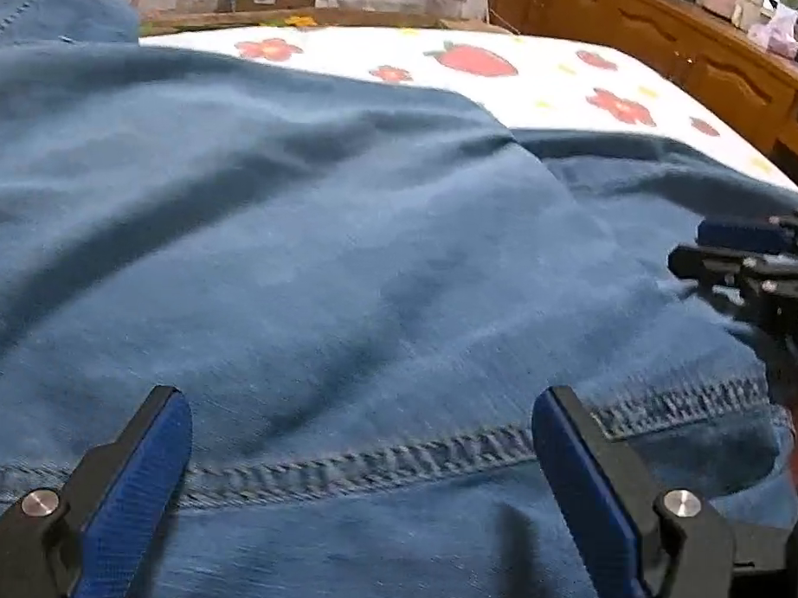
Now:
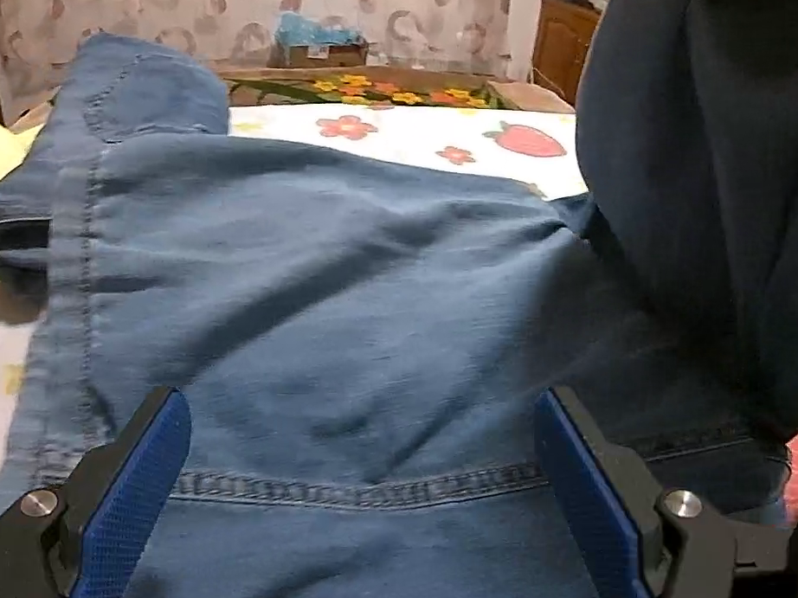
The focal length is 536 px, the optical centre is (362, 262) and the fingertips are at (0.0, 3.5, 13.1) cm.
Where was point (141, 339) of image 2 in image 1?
out of view
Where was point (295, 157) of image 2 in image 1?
[176, 63]
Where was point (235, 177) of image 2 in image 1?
[101, 90]
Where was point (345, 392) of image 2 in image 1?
[212, 344]
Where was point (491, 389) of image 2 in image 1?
[414, 340]
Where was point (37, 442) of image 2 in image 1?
out of view
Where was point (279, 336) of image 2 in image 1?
[130, 277]
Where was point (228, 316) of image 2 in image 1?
[60, 255]
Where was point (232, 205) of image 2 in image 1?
[93, 122]
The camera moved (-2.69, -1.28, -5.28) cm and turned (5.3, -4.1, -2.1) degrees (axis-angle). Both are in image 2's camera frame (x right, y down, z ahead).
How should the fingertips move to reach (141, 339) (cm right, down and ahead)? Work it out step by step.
In image 1: out of view, so can't triangulate
Depth by eye: about 18.6 cm
Right of the camera: about -8.2 cm
Down from the camera: about 2.9 cm
Offset = (right, down, depth) - fingertips = (-8.2, 2.9, 18.6) - (0.0, 3.5, 13.1) = (-8.2, -0.6, 5.5) cm
Between the fingers? no
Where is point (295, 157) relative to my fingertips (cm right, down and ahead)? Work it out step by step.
In image 1: (176, 63)
Lens distortion: too large to triangulate
Depth by eye: about 27.0 cm
Right of the camera: about -3.5 cm
Down from the camera: about -5.4 cm
Offset = (right, down, depth) - fingertips = (-3.5, -5.4, 27.0) - (0.0, 3.5, 13.1) = (-3.5, -8.9, 13.9) cm
Between the fingers? no
